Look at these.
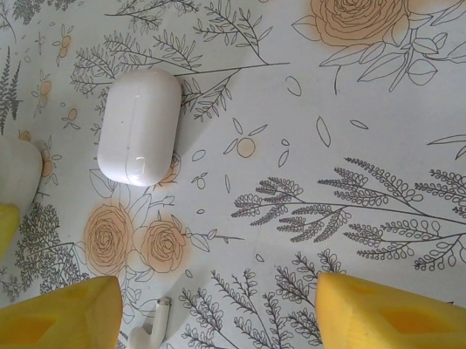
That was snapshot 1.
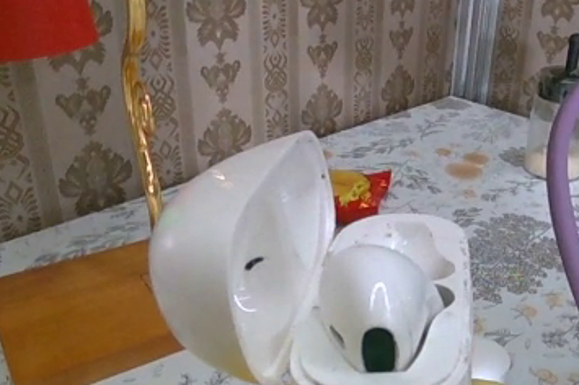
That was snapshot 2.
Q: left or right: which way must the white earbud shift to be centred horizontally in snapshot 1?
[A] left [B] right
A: [B]
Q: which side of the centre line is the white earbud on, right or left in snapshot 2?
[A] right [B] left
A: [A]
